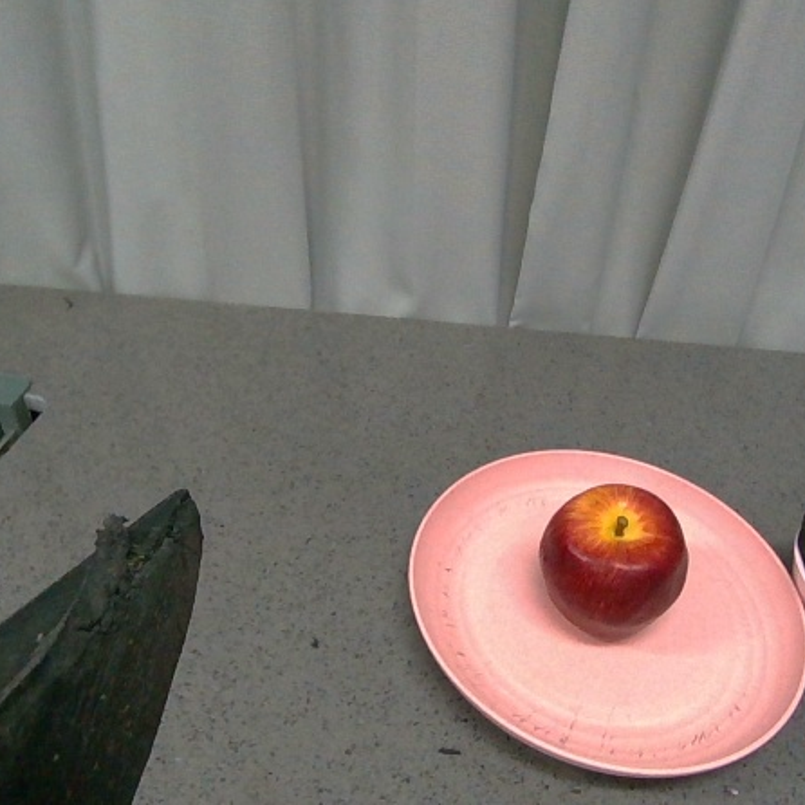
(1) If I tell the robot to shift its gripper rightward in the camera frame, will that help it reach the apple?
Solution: Yes
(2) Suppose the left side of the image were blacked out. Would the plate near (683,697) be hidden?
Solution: No
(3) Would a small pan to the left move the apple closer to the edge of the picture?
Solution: Yes
